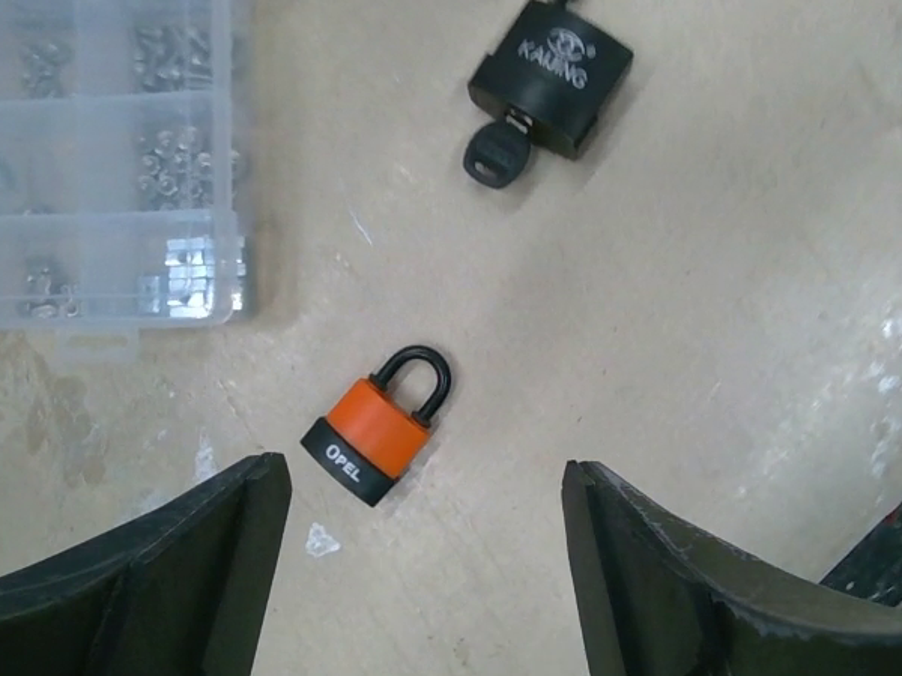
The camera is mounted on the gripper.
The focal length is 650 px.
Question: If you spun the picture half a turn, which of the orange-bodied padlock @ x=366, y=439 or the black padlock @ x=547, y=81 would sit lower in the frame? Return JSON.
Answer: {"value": "the black padlock"}

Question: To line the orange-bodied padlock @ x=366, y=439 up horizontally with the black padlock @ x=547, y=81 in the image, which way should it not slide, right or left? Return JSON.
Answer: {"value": "left"}

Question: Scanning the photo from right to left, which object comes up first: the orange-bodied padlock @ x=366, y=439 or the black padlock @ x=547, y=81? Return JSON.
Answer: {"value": "the black padlock"}

